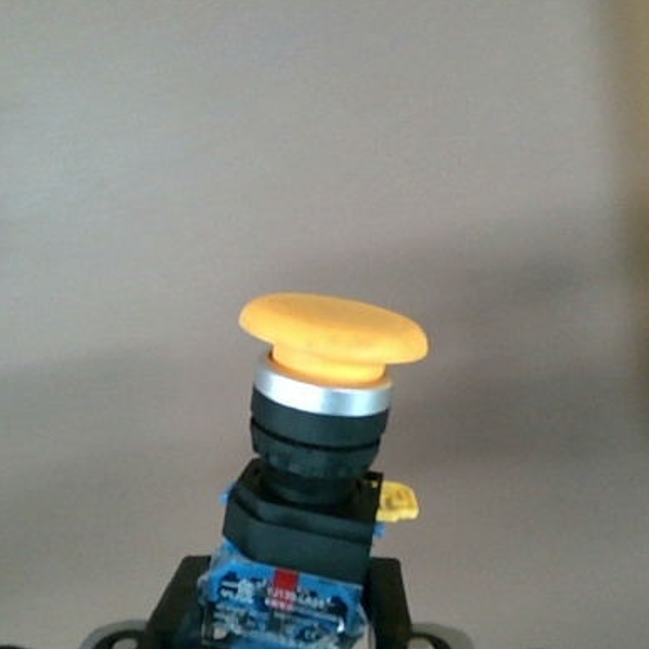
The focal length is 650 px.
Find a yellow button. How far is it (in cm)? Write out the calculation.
Position in the image: (329, 339)
Endpoints: (245, 329), (424, 354)
Apparent span = √((424 - 245)² + (354 - 329)²) = 181 px
Physical span ≈ 4.0 cm
Depth = focal length × physical span / apparent span = 650 × 4.0 / 181 = 14.4 cm
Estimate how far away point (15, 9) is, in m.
0.256
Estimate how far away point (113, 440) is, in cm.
29.9
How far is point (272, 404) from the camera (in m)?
0.136
